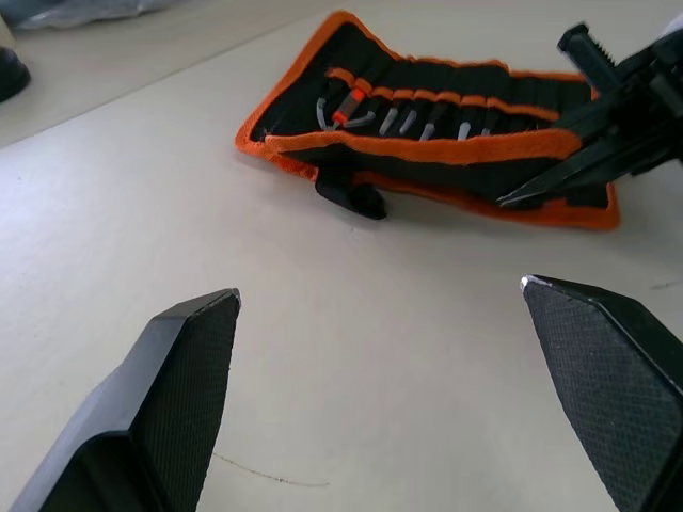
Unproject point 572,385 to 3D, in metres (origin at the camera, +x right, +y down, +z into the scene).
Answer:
(0.046, 0.026, 0.082)

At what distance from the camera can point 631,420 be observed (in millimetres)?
65

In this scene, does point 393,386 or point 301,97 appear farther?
point 301,97

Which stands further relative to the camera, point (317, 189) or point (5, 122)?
point (5, 122)

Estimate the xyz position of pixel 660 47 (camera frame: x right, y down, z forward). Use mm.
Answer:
(128, -84, 166)

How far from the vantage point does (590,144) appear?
0.589 ft

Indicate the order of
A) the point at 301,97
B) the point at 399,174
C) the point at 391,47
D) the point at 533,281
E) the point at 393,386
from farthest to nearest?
1. the point at 391,47
2. the point at 301,97
3. the point at 399,174
4. the point at 393,386
5. the point at 533,281

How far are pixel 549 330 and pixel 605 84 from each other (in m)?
0.148

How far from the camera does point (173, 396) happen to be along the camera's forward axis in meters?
0.065

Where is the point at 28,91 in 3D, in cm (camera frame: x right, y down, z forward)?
(-23.2, -12.2, 30.6)

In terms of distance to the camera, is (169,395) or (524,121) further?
(524,121)

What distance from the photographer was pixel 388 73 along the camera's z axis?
292mm

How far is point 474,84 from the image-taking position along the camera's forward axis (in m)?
0.279

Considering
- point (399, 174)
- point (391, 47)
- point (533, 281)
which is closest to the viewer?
point (533, 281)

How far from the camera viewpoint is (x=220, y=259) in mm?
187

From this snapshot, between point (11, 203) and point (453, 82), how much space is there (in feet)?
0.889

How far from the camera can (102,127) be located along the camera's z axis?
0.878 feet

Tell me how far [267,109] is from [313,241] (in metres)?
0.108

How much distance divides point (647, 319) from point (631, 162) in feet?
0.456

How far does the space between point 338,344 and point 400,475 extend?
5.0 cm

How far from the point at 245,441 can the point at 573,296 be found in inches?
4.07

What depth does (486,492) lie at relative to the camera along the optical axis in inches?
4.83

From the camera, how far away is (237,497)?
12.0 cm
